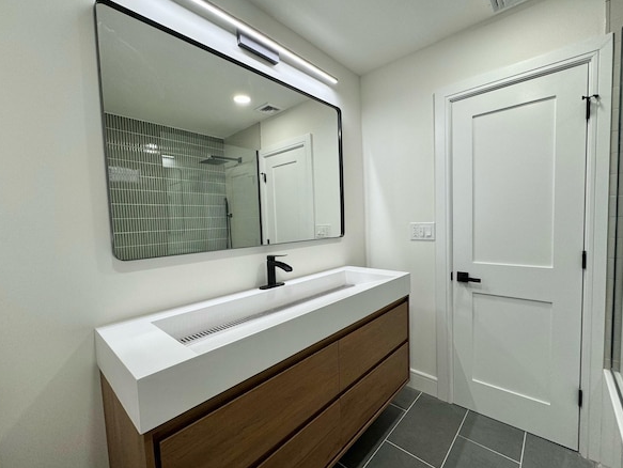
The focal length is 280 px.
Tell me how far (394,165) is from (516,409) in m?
1.79

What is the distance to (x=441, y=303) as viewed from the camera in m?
1.98

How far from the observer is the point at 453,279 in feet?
6.36

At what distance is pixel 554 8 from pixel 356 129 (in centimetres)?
128

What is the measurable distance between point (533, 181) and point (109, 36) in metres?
2.16

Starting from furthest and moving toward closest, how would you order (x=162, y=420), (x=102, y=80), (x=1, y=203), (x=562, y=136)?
1. (x=562, y=136)
2. (x=102, y=80)
3. (x=1, y=203)
4. (x=162, y=420)

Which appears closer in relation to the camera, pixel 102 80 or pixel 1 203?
pixel 1 203

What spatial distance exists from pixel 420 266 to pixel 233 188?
4.72ft

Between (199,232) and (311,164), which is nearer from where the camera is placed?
(199,232)

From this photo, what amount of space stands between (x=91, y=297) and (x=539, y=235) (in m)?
2.21

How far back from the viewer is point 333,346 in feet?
4.08

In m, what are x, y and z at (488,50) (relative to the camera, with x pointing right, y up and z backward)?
(1.08, 1.12, -1.75)

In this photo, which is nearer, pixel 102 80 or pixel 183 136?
pixel 102 80

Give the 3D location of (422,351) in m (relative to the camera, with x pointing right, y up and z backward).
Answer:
(0.84, -0.89, -2.12)

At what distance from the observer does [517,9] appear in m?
1.63

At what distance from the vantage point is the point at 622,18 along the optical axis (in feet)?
4.51

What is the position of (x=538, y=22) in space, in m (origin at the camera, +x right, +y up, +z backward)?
(1.25, 1.17, -1.59)

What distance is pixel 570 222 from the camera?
153cm

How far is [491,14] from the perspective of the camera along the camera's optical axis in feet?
5.53

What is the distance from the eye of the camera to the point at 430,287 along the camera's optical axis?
6.71 feet

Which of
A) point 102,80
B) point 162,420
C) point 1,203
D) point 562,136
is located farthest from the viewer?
point 562,136

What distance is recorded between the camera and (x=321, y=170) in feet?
6.63

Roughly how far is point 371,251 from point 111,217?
1.82 metres
